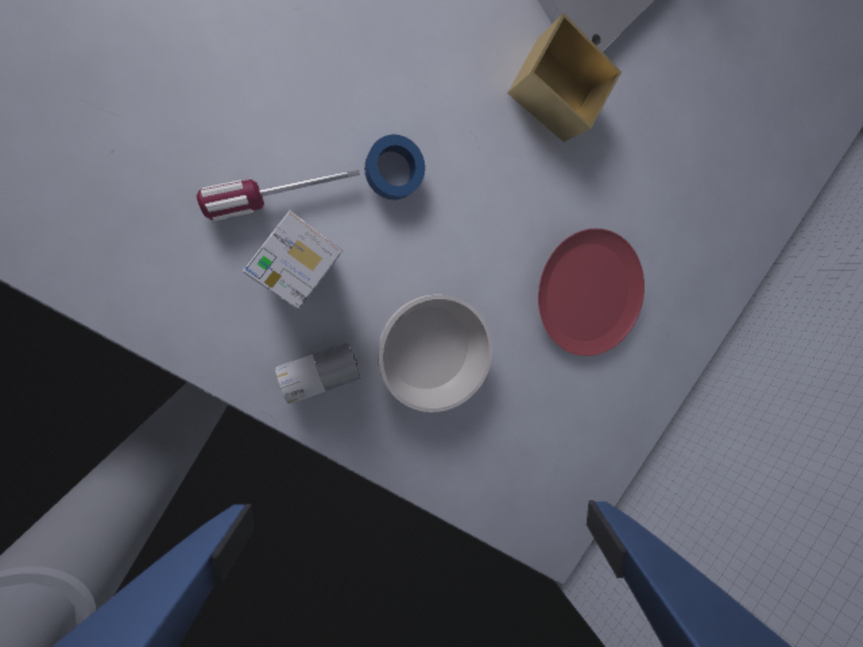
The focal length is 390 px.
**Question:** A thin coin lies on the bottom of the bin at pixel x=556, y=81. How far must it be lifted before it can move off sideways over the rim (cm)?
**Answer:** 4 centimetres

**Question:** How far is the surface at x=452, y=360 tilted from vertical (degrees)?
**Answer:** 90°

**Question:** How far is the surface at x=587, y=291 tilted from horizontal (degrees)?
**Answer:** 0°

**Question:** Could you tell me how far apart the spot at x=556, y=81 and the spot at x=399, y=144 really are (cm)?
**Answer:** 17 centimetres

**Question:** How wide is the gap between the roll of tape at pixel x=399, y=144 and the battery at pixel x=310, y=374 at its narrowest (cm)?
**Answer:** 13 centimetres

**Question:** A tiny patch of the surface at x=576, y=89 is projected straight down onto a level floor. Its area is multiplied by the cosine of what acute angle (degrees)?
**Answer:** 1°

